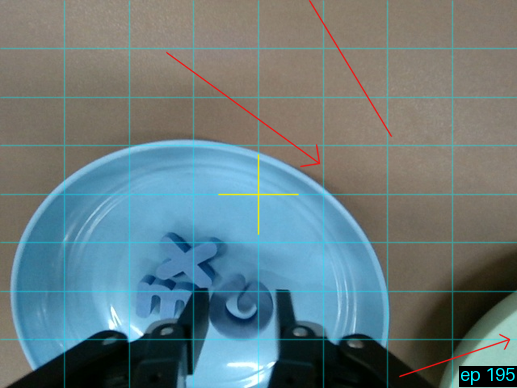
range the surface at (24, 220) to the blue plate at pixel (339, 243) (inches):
7.0
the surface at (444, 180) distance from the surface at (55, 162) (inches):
8.3
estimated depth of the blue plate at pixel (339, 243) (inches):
6.4
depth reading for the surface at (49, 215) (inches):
5.9
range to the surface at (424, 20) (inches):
5.7
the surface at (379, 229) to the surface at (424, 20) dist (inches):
4.1
